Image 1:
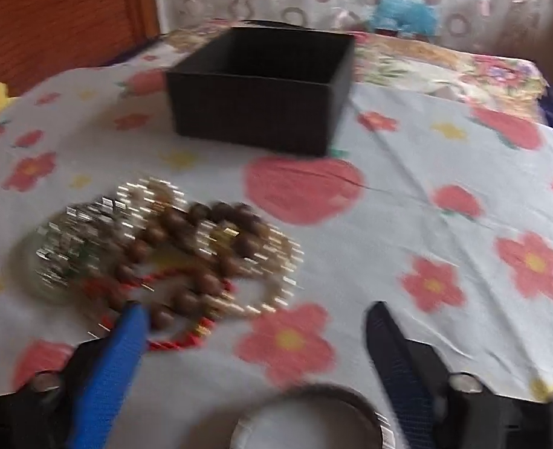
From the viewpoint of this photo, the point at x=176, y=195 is 232 millimeters away.
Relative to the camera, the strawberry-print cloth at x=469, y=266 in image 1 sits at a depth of 188 millimeters.
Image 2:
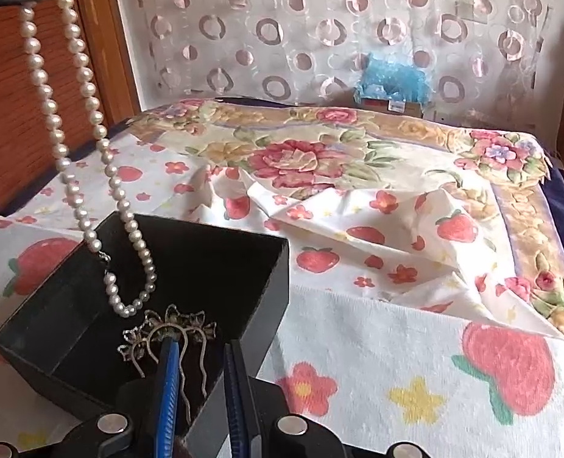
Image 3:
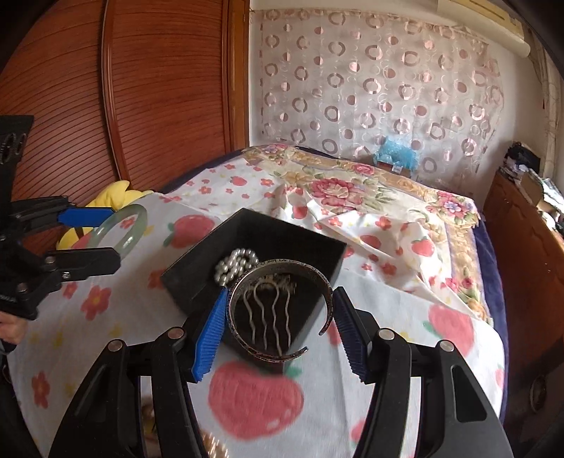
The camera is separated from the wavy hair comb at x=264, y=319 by 196 millimeters.
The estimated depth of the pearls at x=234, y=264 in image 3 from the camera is 228 millimeters.
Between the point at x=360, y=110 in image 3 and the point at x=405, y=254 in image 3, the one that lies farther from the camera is the point at x=360, y=110 in image 3.
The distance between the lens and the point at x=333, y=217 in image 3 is 770 millimeters.
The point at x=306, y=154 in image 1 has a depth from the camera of 264 millimeters.
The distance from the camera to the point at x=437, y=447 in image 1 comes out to 61 millimeters.
